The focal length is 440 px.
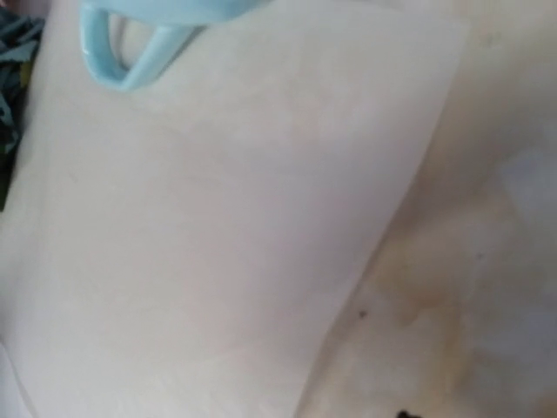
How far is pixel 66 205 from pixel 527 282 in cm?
21.3

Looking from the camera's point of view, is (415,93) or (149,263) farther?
(149,263)

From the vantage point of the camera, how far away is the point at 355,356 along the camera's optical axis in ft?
0.393

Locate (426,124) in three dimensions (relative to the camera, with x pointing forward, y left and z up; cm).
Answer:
(11.2, -4.0, 2.2)

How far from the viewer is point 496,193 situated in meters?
0.100

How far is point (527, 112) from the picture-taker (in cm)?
9.7

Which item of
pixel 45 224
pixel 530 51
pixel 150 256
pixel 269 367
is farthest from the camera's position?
pixel 45 224

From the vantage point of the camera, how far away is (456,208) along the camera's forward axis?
0.349 ft

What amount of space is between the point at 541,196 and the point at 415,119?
38 mm

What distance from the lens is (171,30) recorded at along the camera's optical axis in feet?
0.554

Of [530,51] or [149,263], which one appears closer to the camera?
[530,51]

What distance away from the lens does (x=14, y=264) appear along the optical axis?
0.263m

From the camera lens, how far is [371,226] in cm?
12.0

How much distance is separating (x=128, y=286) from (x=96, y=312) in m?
0.030

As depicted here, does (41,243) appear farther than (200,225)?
Yes

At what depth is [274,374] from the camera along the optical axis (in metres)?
0.136

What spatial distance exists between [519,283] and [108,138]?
181 mm

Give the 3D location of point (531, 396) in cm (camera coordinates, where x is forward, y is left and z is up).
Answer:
(9.1, -6.1, -4.4)

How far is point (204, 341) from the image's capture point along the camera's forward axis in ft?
0.508

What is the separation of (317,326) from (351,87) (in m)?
0.071

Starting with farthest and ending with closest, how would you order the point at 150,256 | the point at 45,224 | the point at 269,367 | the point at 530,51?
the point at 45,224 → the point at 150,256 → the point at 269,367 → the point at 530,51

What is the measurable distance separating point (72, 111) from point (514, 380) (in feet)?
0.770

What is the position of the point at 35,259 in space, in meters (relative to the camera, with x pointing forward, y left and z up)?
(0.243, 0.142, -0.030)
